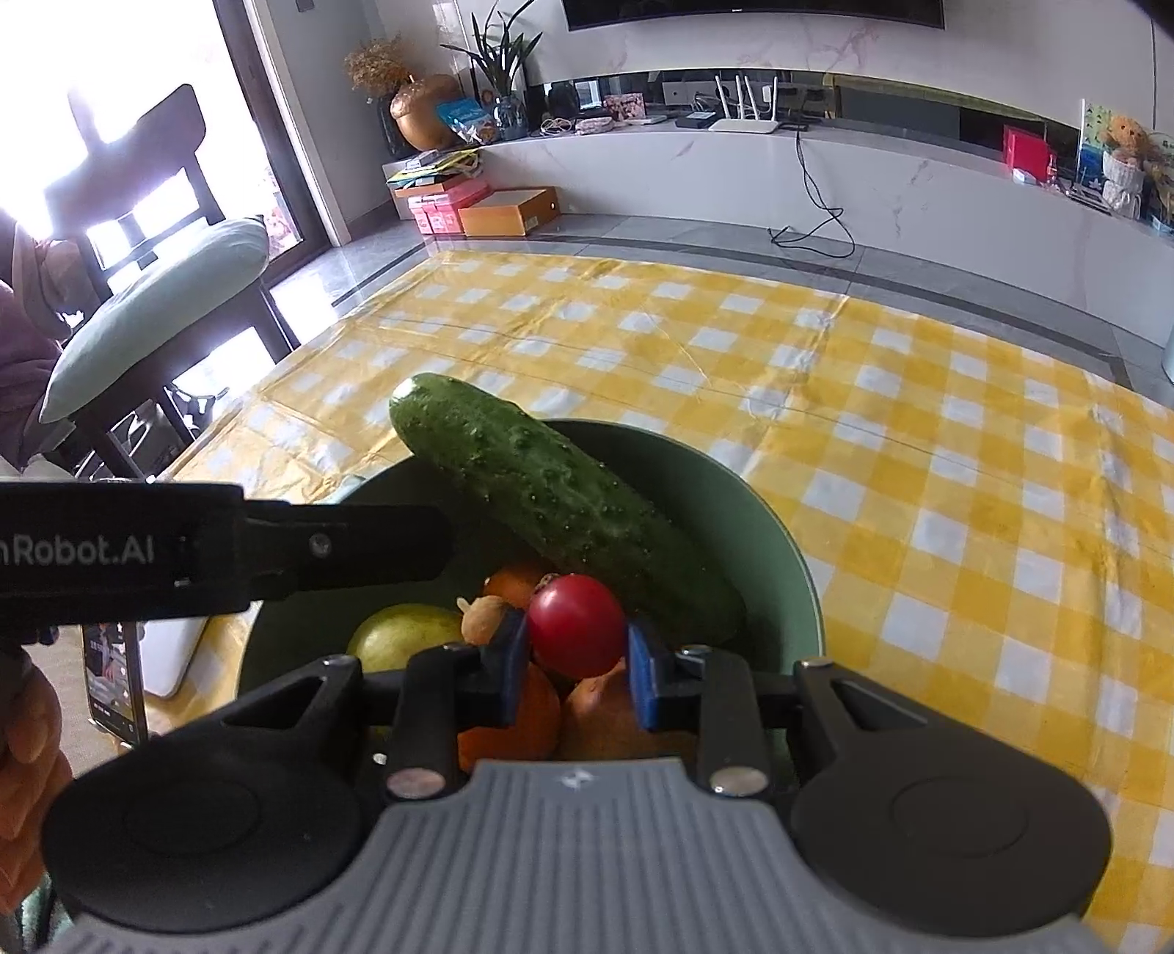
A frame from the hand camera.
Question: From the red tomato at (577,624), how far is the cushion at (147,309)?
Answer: Approximately 85.7 cm.

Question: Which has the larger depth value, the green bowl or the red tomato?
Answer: The green bowl.

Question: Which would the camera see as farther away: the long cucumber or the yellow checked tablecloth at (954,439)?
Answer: The yellow checked tablecloth.

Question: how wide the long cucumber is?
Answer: Approximately 3.7 cm.

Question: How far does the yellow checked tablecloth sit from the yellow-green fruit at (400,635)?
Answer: Approximately 31.3 cm.

